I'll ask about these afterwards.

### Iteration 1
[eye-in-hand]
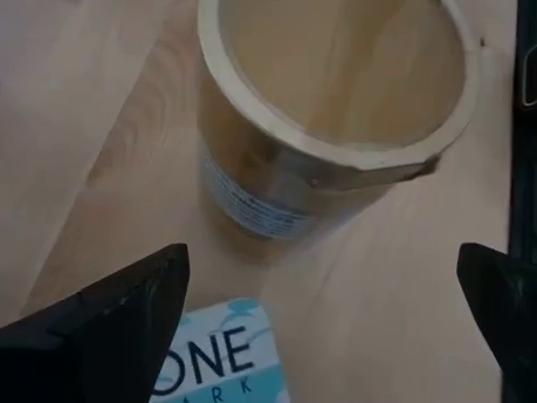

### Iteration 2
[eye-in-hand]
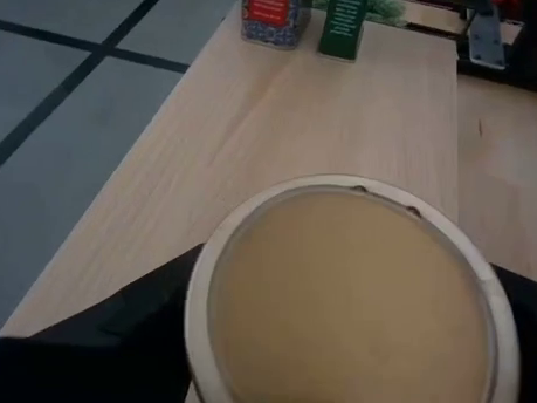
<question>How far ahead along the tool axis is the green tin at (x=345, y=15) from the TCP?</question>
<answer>About 208mm</answer>
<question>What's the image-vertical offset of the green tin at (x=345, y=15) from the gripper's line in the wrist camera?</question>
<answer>Up 85mm</answer>
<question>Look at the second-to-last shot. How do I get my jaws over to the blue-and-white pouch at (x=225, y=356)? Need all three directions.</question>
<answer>Left 35mm, then down 50mm, then forward 17mm</answer>
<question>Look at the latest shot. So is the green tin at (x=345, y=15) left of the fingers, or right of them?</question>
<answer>Right</answer>
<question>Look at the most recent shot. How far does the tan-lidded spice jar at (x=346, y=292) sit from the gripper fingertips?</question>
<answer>About 28mm</answer>
